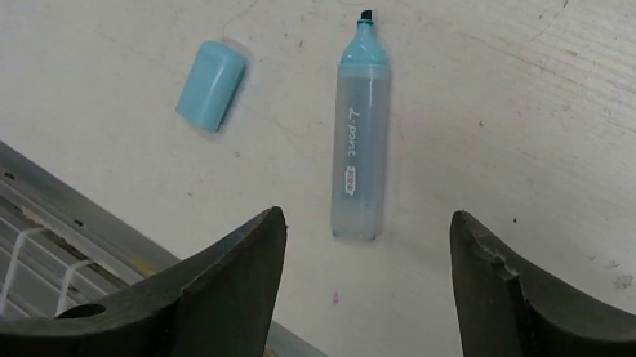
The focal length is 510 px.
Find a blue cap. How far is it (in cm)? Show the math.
Location: (216, 72)
Edge pixels: (195, 126), (226, 47)
Size in pixels = √((226 - 195)² + (126 - 47)²) = 85 px
True size ≈ 4.2 cm
Depth = focal length · true size / size in pixels = 510 · 4.2 / 85 = 25.2 cm
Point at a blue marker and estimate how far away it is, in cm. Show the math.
Location: (363, 94)
Edge pixels: (355, 238), (367, 10)
Size in pixels = √((367 - 355)² + (238 - 10)²) = 228 px
True size ≈ 10.1 cm
Depth = focal length · true size / size in pixels = 510 · 10.1 / 228 = 22.6 cm
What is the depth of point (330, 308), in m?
0.246
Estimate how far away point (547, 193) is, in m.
0.209
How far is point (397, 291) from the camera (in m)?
0.233
